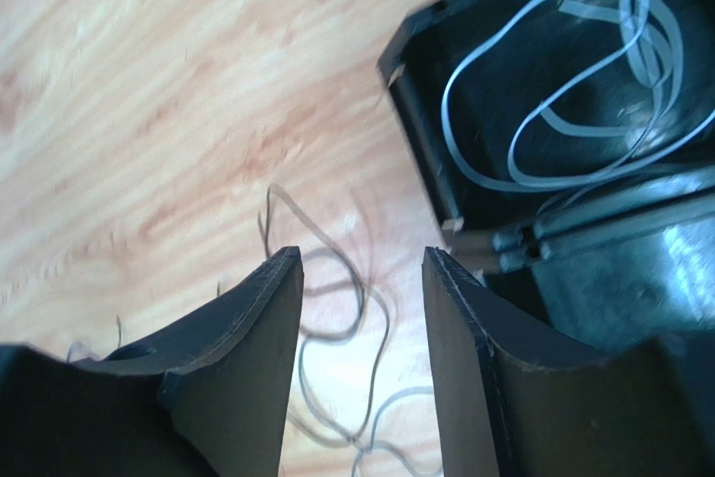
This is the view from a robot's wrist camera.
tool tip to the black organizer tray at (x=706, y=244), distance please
22 cm
